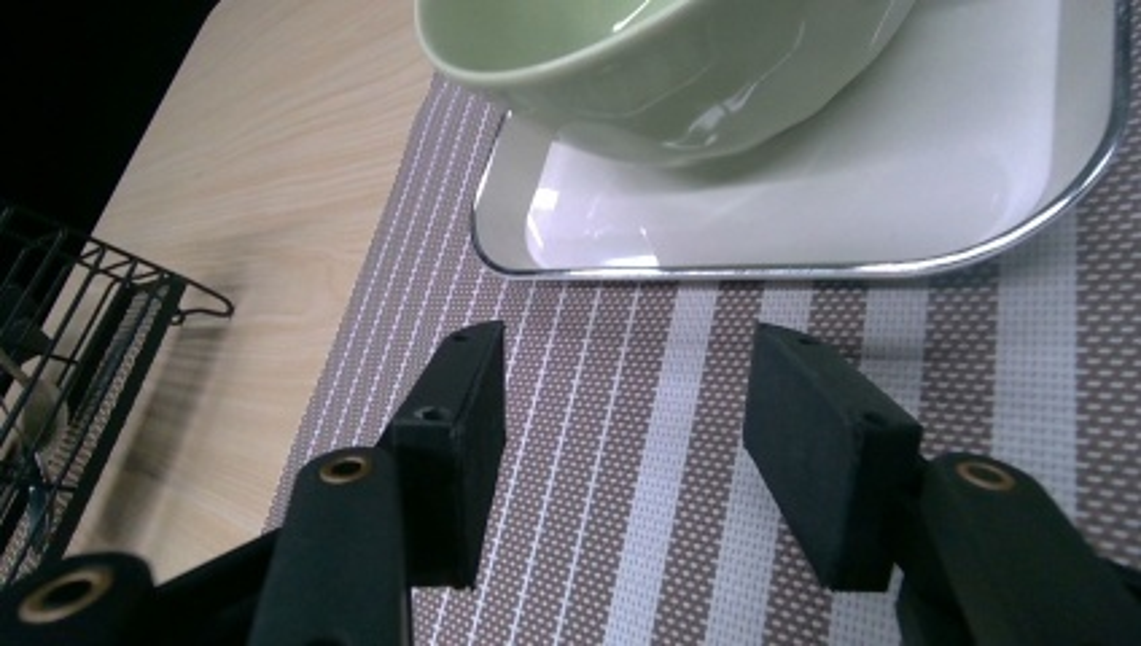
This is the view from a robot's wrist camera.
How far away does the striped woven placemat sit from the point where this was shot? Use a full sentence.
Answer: The range from the camera to the striped woven placemat is 5.4 inches.
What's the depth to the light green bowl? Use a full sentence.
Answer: In this image, the depth of the light green bowl is roughly 4.1 inches.
